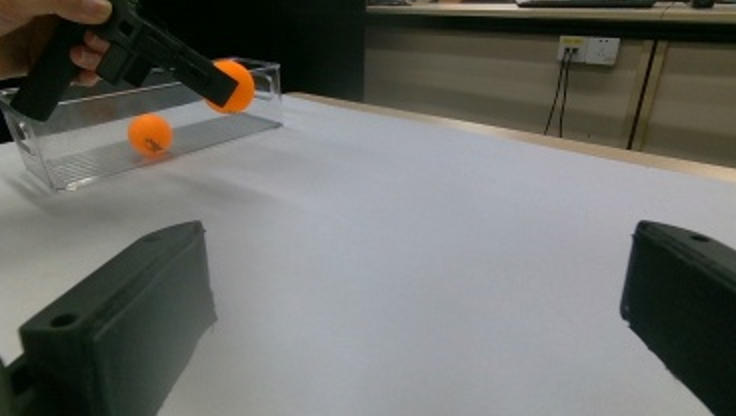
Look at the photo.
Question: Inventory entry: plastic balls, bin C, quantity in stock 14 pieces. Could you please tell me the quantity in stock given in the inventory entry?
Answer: The inventory entry gives a quantity in stock of 14 pieces.

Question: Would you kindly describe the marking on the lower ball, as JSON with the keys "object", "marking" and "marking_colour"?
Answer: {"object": "lower ball", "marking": "small printed logo or lettering", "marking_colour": "dark"}

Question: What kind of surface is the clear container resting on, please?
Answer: A plain white or pale grey tabletop.

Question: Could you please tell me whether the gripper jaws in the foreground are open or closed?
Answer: The gripper jaws in the foreground are open, with a wide gap between them.

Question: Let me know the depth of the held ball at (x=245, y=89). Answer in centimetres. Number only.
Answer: 32.7

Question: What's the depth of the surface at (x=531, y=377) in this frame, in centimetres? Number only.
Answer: 18.7

